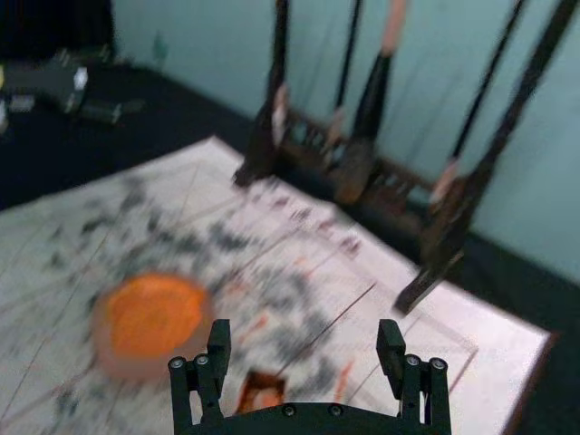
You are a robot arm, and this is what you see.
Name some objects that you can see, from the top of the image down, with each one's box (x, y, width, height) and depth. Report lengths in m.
1. paint brush: [334, 0, 73, 204]; 0.329 m
2. paint brush: [430, 0, 98, 209]; 0.280 m
3. wooden brush rack: [235, 0, 345, 314]; 0.345 m
4. orange paint dish: [92, 273, 121, 108]; 0.286 m

